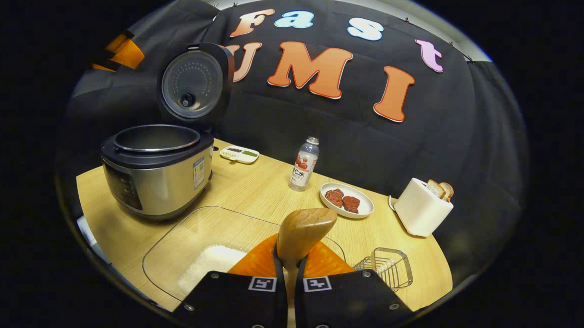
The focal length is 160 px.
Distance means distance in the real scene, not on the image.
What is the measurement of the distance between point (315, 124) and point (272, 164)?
283 mm

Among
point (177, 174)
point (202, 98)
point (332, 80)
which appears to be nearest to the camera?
point (177, 174)

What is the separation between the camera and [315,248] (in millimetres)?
105

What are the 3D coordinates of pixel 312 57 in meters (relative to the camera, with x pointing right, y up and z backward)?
(0.098, 0.566, -0.590)

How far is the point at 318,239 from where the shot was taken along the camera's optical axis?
88 millimetres

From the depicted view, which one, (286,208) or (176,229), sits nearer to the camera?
(176,229)

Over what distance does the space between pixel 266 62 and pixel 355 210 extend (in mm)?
836

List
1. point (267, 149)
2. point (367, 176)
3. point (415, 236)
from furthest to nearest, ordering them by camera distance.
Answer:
1. point (267, 149)
2. point (367, 176)
3. point (415, 236)

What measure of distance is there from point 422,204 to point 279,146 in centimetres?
68.3

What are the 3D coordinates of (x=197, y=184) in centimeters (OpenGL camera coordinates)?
(-19.1, -4.8, -28.1)

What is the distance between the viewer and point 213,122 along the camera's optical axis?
32.7 centimetres

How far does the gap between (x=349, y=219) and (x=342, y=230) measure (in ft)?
0.214

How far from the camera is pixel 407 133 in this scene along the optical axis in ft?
1.938

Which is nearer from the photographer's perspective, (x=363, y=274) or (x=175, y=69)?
(x=363, y=274)

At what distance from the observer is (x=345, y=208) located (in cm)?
46.1

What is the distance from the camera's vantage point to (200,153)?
267mm

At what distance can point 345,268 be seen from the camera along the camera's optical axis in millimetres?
75

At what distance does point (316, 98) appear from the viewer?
2.166 ft

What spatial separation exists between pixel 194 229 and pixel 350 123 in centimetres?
70.3

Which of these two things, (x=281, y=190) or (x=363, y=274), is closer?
(x=363, y=274)

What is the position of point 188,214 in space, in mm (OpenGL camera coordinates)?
(-221, -123, -274)

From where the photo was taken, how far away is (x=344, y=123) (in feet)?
2.181

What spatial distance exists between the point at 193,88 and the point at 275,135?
51.8 cm
